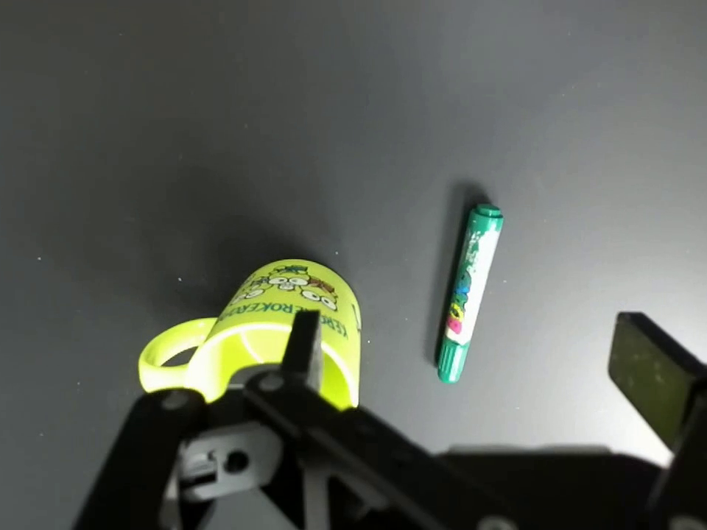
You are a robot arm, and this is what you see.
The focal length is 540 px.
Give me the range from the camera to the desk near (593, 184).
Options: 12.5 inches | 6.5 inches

12.5 inches

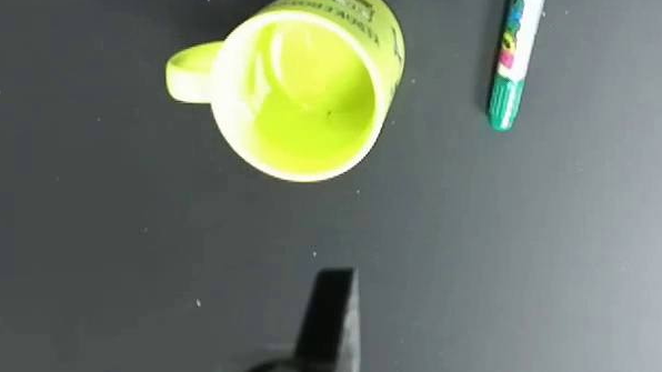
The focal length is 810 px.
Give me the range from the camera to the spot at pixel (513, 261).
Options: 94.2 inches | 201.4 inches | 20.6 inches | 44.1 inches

20.6 inches

